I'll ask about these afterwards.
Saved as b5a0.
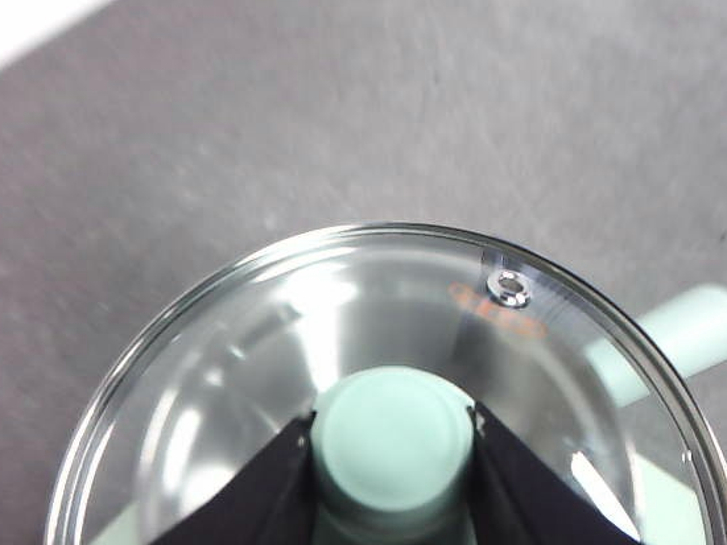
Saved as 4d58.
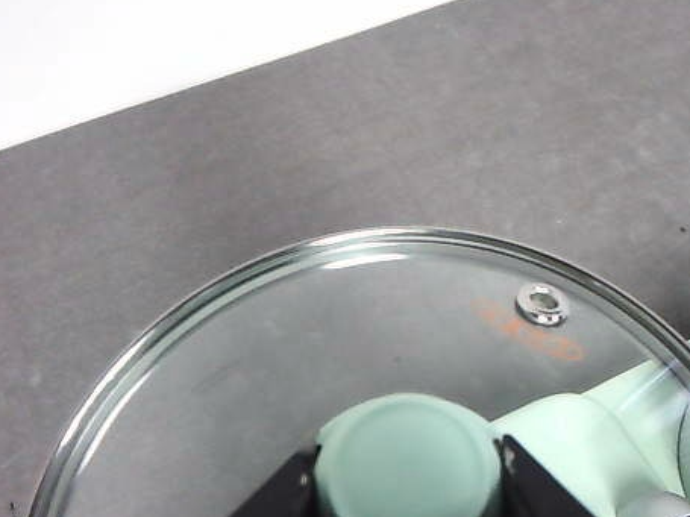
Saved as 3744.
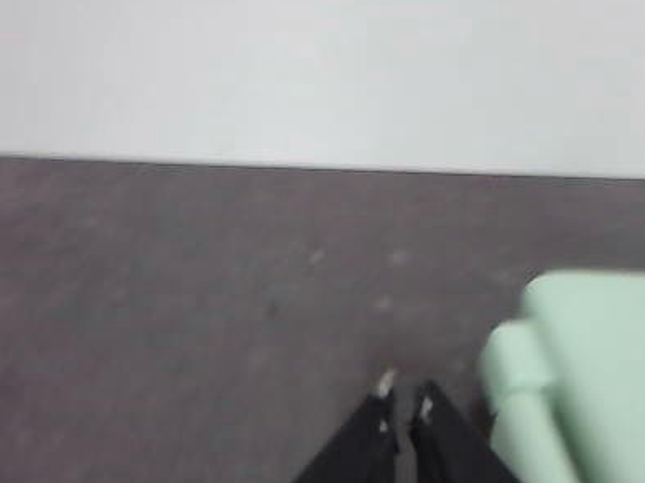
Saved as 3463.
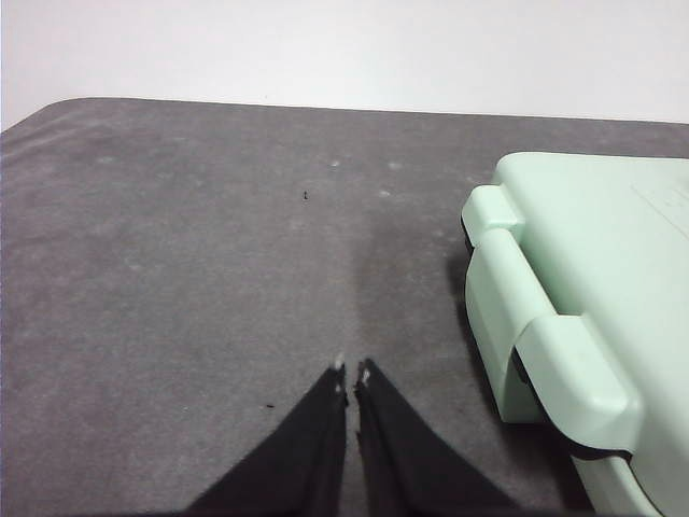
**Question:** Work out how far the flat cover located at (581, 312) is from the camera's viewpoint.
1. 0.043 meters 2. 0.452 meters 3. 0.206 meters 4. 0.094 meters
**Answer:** 3. 0.206 meters

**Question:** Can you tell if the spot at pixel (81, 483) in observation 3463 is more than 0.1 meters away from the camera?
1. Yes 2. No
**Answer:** 1. Yes

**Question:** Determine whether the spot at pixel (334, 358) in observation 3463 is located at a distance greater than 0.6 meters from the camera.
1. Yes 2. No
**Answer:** 2. No

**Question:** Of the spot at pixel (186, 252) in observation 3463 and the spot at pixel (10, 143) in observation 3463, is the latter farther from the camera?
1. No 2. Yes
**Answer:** 2. Yes

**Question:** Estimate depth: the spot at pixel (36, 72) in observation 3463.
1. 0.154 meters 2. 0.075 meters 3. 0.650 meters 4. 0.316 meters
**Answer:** 3. 0.650 meters

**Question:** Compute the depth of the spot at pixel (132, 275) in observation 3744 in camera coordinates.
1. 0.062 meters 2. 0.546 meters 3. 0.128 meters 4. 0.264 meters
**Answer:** 2. 0.546 meters

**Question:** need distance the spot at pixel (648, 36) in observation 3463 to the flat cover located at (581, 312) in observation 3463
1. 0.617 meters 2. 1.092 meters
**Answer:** 1. 0.617 meters

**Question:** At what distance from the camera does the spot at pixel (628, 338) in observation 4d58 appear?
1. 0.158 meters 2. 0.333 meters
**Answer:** 1. 0.158 meters

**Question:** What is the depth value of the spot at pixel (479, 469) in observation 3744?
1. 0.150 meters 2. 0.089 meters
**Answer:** 2. 0.089 meters

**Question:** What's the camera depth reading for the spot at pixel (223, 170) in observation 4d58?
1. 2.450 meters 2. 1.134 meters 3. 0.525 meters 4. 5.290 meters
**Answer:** 3. 0.525 meters

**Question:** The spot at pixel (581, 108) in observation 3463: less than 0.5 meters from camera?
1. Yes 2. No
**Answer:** 2. No

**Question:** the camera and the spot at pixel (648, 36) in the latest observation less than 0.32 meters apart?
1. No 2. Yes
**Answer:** 1. No

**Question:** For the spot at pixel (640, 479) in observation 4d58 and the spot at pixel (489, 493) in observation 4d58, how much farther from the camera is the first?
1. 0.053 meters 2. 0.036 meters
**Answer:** 1. 0.053 meters

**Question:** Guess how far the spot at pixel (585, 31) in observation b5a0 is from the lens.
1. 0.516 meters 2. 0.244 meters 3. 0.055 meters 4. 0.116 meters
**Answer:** 1. 0.516 meters

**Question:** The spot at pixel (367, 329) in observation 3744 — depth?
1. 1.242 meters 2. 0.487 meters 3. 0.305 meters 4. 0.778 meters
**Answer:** 2. 0.487 meters

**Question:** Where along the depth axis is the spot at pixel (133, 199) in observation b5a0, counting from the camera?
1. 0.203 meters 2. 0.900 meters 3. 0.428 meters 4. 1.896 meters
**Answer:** 3. 0.428 meters

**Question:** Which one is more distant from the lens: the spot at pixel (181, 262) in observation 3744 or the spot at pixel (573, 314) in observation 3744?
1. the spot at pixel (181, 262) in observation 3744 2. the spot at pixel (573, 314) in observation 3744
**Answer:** 1. the spot at pixel (181, 262) in observation 3744

